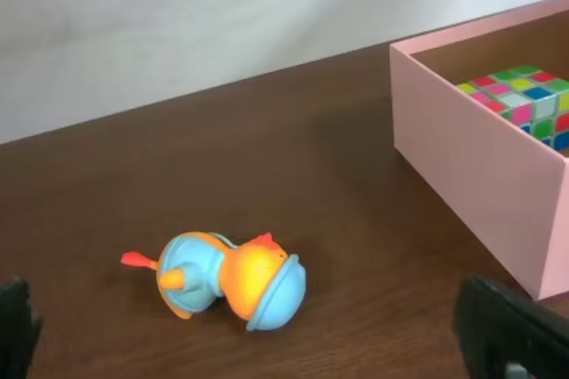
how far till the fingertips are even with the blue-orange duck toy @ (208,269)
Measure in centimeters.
14.3 cm forward.
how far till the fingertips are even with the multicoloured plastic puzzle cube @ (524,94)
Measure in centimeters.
25.2 cm forward.
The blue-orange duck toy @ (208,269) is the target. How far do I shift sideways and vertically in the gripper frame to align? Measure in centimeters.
The alignment correction needed for the blue-orange duck toy @ (208,269) in gripper coordinates is 2.6 cm to the left and 12.0 cm down.
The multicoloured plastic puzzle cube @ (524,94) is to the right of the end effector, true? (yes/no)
Yes
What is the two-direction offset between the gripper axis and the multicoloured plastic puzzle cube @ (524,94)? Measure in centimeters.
To center the multicoloured plastic puzzle cube @ (524,94) on the tool axis, the gripper moves 21.3 cm to the right and 4.3 cm down.
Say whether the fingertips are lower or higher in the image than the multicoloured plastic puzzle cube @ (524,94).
The fingertips are lower in the image.
